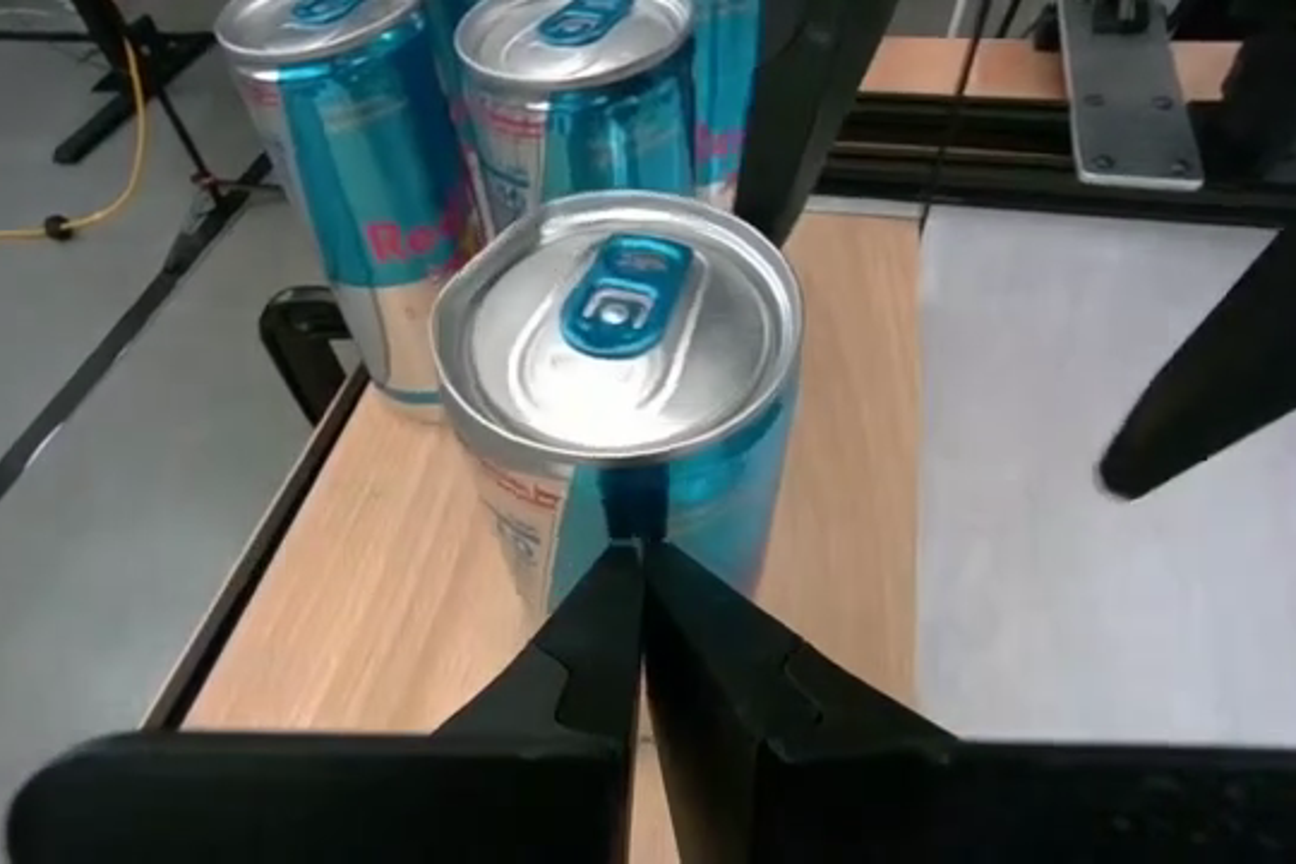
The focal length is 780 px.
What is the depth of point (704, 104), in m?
0.21
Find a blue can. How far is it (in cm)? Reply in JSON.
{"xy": [579, 63], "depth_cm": 15.7}
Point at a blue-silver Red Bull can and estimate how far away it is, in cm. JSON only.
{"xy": [615, 322], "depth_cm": 10.7}
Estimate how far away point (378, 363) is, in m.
0.25
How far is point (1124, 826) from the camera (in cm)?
3.5
